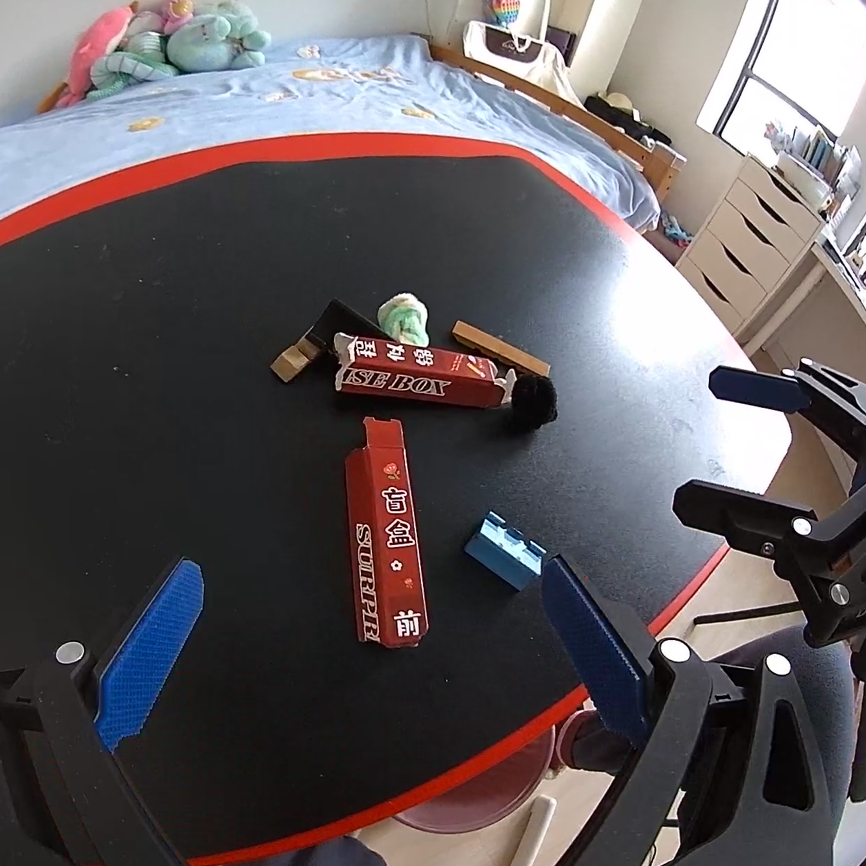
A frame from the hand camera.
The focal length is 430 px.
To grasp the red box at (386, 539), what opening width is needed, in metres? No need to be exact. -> around 0.03m
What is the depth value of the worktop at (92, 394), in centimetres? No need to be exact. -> around 18cm
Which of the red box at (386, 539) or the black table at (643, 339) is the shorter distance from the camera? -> the red box
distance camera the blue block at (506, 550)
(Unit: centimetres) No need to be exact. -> around 16cm
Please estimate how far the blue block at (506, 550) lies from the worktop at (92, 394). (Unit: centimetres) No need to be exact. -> around 21cm
